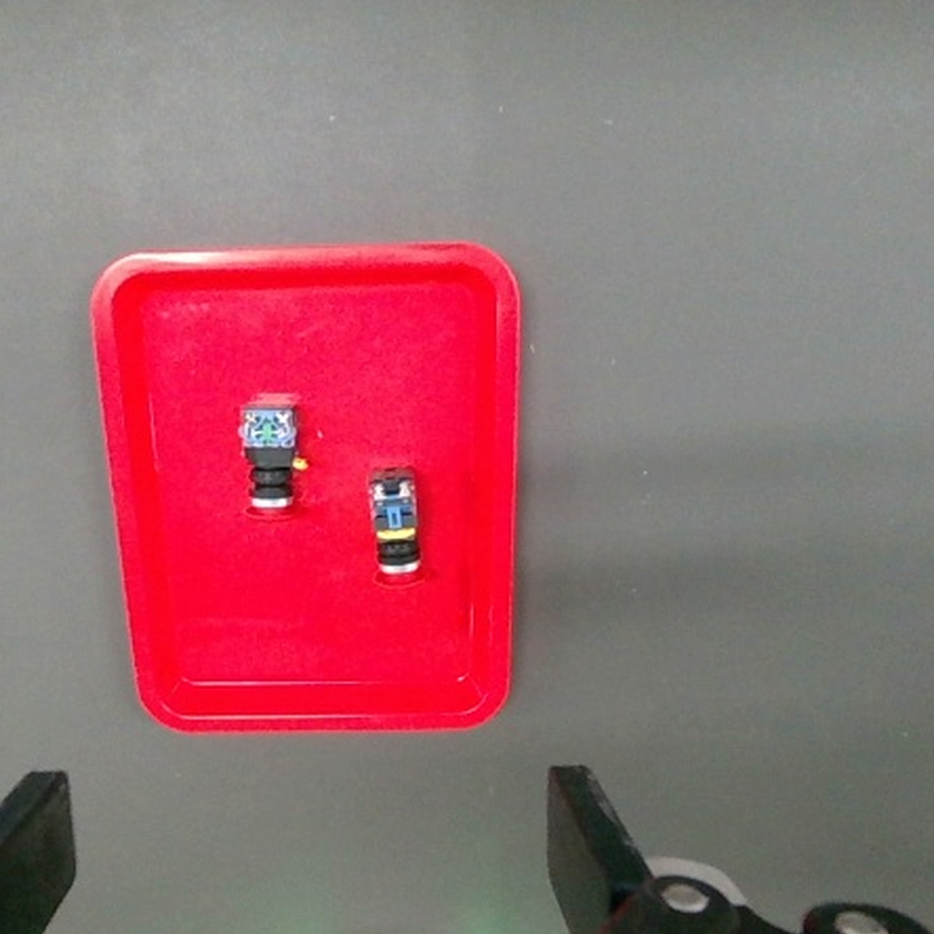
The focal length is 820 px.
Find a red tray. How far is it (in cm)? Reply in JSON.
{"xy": [266, 625], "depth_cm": 59.4}
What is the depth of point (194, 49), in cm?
48.9
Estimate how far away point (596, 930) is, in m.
0.12
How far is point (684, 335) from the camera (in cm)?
53.0
